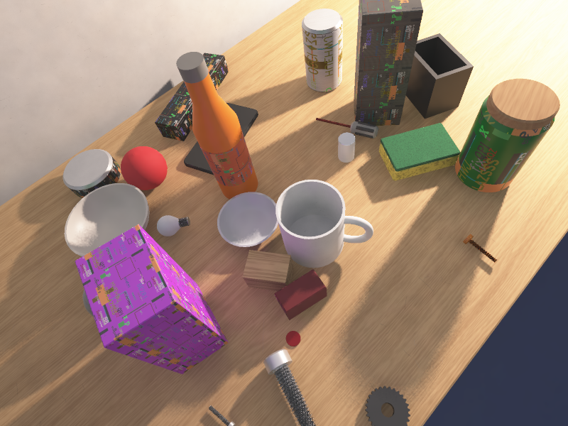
When the bolt at x=221, y=417 and the mug at x=314, y=219 are compared by distance to the camera, the closer is the bolt.
When the point at x=318, y=43 and the point at x=239, y=370 are compared by distance to the camera, the closer is the point at x=239, y=370.
When the bulb at x=171, y=224 and the point at x=518, y=124 are compared by distance to the camera, the closer is the point at x=518, y=124.
When the point at x=407, y=91 and the box at x=384, y=58 are compared by distance to the camera, the closer is the box at x=384, y=58.
When the point at x=29, y=135 and the point at x=434, y=30 are compared by distance to the camera, the closer is the point at x=29, y=135.
The depth of the point at x=463, y=166 is 506 millimetres.
Straight-line distance, the point at x=407, y=91 to the bolt at x=221, y=417: 569 millimetres.
The distance separating the box at x=384, y=58 and the mug at x=314, y=219 is roughly 243 millimetres.
